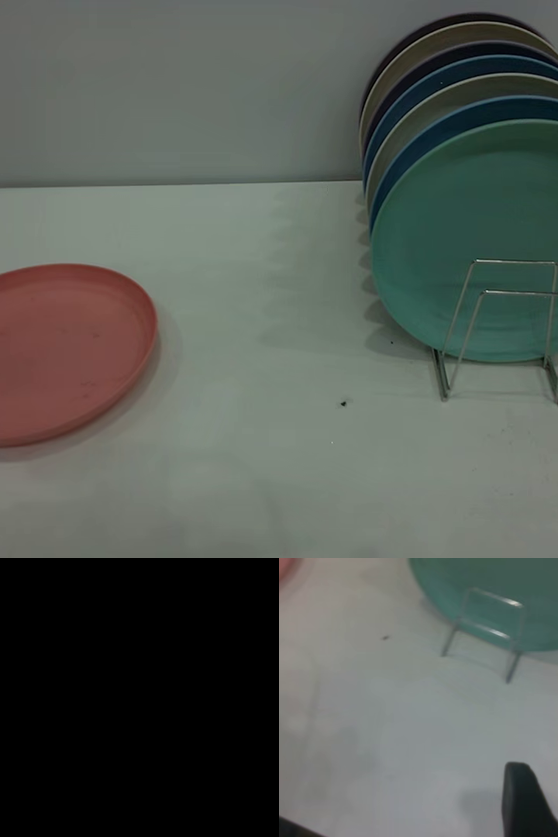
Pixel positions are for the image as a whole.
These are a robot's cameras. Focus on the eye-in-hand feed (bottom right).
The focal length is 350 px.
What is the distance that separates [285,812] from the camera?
0.40m

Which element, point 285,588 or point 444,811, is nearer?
point 444,811

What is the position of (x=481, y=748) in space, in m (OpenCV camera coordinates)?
(0.072, 0.058, 0.403)

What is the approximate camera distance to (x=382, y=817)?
39.1cm

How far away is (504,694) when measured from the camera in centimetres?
42.0

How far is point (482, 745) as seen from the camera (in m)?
0.40

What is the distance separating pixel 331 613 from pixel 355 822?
264 millimetres

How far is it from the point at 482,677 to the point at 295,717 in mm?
231

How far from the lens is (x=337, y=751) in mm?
416

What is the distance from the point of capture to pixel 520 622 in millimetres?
393

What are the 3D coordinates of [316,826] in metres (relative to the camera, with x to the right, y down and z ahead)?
(-0.111, 0.141, 0.393)

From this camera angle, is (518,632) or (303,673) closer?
(518,632)

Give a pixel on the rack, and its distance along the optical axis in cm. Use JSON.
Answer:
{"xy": [486, 627], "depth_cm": 42.6}

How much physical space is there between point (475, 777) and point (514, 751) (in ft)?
0.18

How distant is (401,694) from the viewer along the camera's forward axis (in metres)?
0.43

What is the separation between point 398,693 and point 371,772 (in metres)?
0.10

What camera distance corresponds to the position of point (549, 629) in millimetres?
377

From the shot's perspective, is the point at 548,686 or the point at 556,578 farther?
the point at 548,686
